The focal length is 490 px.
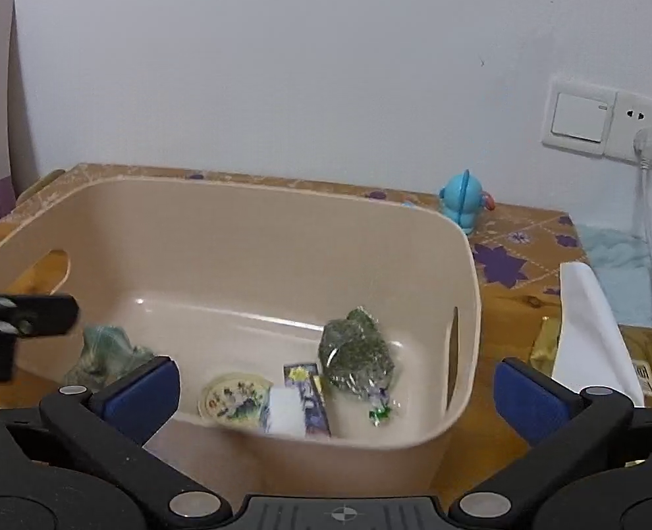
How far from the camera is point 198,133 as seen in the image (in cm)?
65.4

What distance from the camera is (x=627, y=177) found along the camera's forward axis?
55.9 cm

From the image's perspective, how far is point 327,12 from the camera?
534 mm

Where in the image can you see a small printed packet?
(312, 404)

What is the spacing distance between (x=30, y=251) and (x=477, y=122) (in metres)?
0.507

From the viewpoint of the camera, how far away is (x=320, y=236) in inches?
14.13

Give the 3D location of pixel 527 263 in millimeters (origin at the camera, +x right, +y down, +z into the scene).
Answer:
(217, 0, 497)

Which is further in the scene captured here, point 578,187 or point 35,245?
point 578,187

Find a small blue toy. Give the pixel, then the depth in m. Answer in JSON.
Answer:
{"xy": [461, 203], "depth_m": 0.520}

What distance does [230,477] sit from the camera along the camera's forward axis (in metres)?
0.203

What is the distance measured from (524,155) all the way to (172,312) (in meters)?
0.458

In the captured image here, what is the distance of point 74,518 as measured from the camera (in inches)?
2.02

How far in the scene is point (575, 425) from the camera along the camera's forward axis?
75 millimetres

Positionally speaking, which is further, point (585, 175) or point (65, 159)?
point (65, 159)

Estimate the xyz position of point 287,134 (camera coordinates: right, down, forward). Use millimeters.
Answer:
(-51, -171, 630)

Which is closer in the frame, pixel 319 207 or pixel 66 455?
pixel 66 455

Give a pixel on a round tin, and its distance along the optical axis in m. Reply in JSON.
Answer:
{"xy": [234, 397], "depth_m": 0.310}

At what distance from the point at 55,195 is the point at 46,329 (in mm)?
519

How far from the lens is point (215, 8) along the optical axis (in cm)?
55.3

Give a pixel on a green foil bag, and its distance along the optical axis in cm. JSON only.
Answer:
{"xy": [356, 351], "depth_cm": 34.5}

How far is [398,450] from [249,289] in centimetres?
24.8
